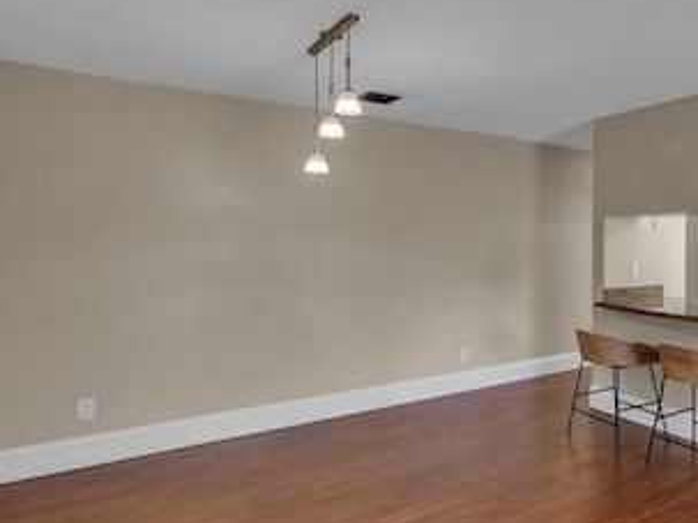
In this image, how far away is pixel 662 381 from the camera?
367 cm

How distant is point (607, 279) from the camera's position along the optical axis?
445 cm

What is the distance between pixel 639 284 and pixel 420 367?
2.27m

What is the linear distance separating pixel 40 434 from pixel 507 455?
3.01m

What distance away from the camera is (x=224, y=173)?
443 cm

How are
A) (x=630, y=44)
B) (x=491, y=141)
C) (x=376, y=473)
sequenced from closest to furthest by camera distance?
(x=630, y=44)
(x=376, y=473)
(x=491, y=141)

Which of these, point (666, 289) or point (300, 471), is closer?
point (300, 471)

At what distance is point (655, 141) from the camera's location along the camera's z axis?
3861mm

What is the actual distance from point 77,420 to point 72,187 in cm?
152

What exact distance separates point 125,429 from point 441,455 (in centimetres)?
215

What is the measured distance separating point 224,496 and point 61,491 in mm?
988

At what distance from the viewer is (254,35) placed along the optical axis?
123 inches

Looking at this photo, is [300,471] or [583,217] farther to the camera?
[583,217]

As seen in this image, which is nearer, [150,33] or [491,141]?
[150,33]

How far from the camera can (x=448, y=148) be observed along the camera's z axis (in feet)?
17.1

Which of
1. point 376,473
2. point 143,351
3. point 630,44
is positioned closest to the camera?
point 630,44

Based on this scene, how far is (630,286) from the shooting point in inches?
179

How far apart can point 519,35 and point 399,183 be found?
7.49 feet

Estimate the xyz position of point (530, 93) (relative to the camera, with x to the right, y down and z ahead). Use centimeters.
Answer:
(138, -126, 385)

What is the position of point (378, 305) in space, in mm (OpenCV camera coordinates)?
(342, 384, 4950)

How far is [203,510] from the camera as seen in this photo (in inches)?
132

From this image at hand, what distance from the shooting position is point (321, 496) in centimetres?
336

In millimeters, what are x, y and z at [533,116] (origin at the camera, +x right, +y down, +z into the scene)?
(1653, -1282, 4540)
